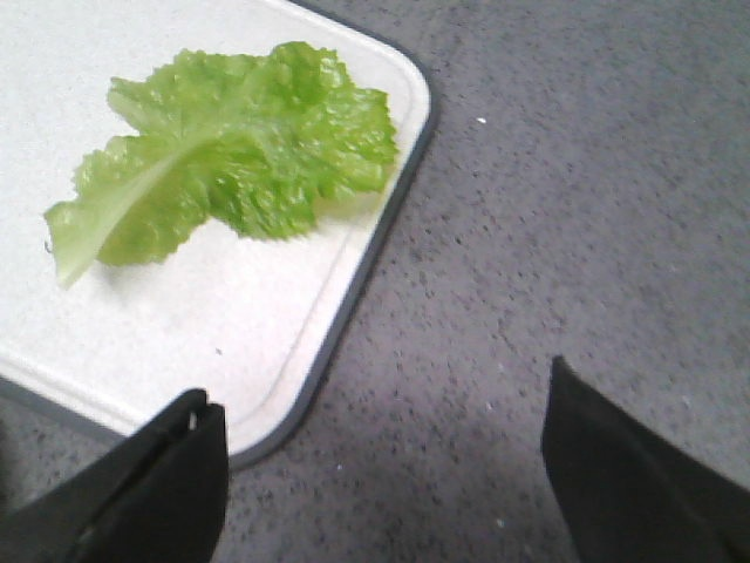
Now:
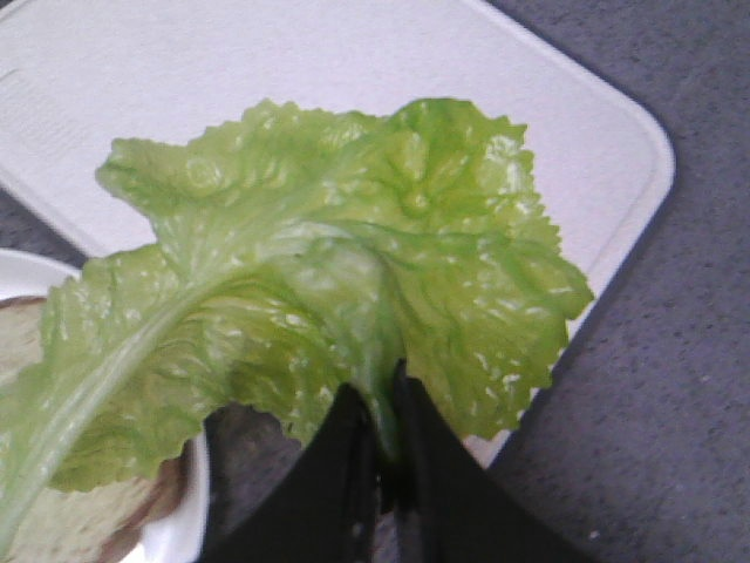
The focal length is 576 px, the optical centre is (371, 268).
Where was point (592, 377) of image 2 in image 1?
[389, 292]
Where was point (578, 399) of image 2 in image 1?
[380, 314]
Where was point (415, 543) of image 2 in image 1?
on the gripper
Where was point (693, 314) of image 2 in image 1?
[470, 220]
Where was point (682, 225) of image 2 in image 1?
[448, 147]
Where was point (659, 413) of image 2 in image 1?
[454, 310]
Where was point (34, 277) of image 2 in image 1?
out of view
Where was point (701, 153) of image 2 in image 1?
[454, 84]
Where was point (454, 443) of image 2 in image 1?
on the gripper
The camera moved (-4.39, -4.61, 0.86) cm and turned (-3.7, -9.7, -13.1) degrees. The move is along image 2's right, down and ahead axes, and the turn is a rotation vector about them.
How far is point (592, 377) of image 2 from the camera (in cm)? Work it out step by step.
In image 1: (389, 292)
Lens distortion: small
Without the rotation = (389, 292) rotated by (3.7, 9.7, 13.1) degrees = (485, 270)
Parallax in x = 485 − 592 = -107 px
Pixels from centre = 485 − 371 = 114 px
Depth = (focal length × move right − pixels from centre × move ahead) ÷ parallax = (576 × (-4.39) − 114 × 0.86) ÷ (-107) = (-2528.64 − 98.04) ÷ (-107) = -2626.68 ÷ (-107) = 24.5 cm
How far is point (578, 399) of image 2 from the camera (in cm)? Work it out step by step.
In image 1: (380, 314)
Lens distortion: small
Without the rotation = (380, 314) rotated by (3.7, 9.7, 13.1) degrees = (471, 289)
Parallax in y = 289 − 399 = -110 px
Pixels from centre = 289 − 268 = 21 px
Depth = (focal length × move down − pixels from centre × move ahead) ÷ parallax = (576 × (-4.61) − 21 × 0.86) ÷ (-110) = (-2655.36 − 18.06) ÷ (-110) = -2673.42 ÷ (-110) = 24.3 cm
